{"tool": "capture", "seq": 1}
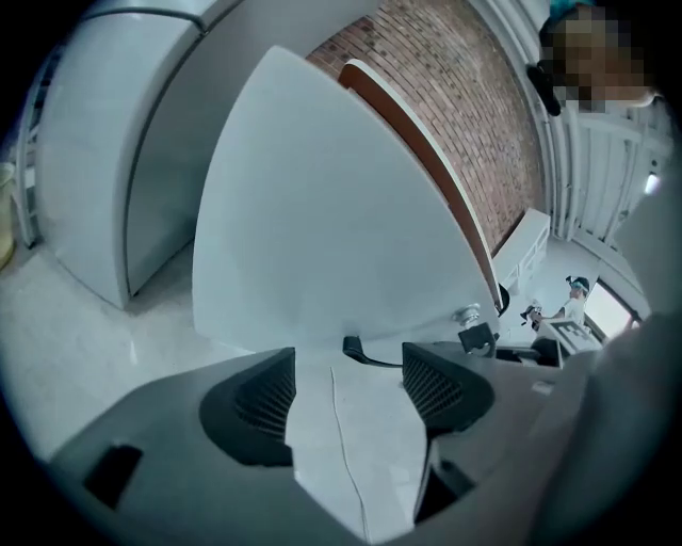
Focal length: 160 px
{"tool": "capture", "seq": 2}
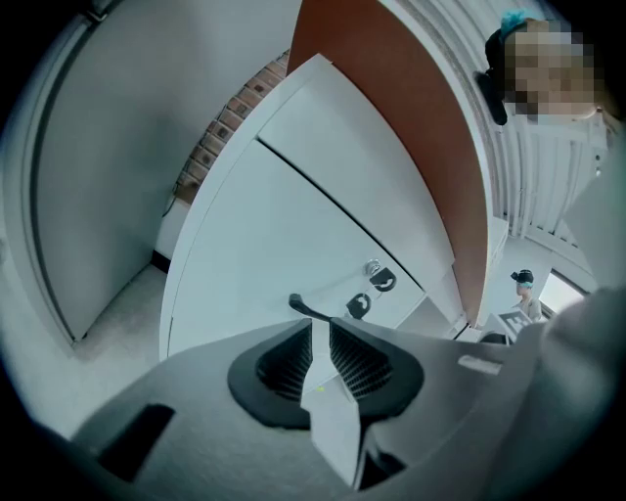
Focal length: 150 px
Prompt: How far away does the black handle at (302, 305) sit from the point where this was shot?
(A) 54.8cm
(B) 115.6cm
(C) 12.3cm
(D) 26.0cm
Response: C

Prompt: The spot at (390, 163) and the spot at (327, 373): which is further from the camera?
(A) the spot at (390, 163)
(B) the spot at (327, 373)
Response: B

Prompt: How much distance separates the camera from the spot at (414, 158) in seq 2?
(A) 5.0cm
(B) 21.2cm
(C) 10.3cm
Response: C

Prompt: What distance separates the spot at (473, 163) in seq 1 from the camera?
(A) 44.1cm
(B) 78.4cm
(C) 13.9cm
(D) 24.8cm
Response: B

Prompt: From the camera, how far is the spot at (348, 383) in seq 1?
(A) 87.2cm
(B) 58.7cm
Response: B

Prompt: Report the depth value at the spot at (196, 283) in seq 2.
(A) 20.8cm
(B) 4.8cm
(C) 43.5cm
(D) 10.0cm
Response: D

